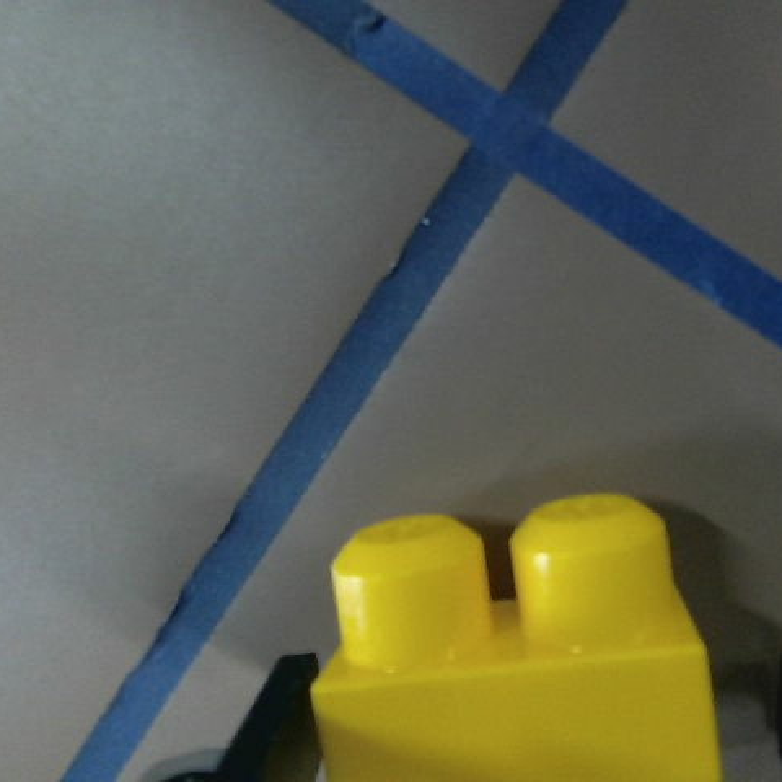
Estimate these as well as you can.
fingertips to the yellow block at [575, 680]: 45 millimetres.
